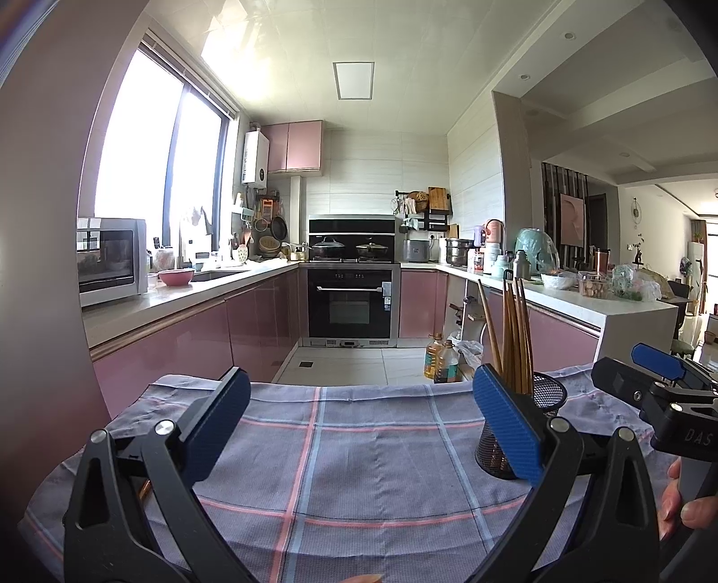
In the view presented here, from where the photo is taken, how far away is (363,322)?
248.1cm

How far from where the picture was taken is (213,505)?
16.8 cm

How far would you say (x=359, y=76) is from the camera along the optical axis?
1.635 m

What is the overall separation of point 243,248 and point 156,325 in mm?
1723

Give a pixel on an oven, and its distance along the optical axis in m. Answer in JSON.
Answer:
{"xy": [352, 301], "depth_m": 2.443}

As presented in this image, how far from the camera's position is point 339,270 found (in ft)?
7.877

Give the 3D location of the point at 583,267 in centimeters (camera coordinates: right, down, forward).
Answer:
(264.4, -26.2, 249.9)

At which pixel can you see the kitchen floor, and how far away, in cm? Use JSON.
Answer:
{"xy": [355, 363], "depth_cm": 217.7}

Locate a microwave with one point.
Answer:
[112, 258]

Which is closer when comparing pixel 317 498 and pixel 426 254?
pixel 317 498

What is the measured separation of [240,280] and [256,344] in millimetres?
400

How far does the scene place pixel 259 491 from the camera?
20.0 cm

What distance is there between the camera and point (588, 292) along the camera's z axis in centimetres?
78.3

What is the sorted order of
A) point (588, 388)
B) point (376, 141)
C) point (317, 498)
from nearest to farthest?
point (317, 498) < point (588, 388) < point (376, 141)

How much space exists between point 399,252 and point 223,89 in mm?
2287

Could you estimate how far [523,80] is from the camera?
1.246m

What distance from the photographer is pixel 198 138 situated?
1634 millimetres

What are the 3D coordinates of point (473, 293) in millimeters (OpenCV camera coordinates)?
(732, 23, 1696)

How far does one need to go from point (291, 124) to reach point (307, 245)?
131.2 centimetres

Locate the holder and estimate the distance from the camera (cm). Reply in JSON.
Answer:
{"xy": [545, 399], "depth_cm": 24.3}

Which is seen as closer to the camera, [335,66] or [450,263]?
[335,66]
